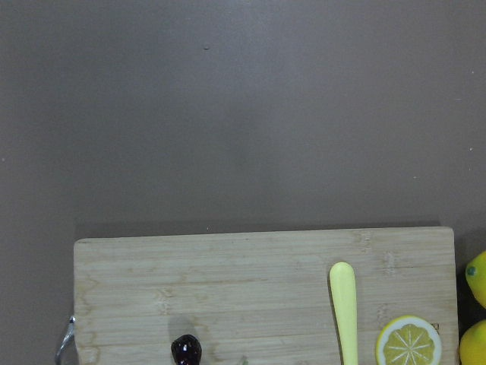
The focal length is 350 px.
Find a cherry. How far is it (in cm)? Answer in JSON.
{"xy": [187, 350], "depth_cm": 26.8}
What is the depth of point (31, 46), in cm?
30.7
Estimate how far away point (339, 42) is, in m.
0.334
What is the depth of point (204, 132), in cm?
31.7
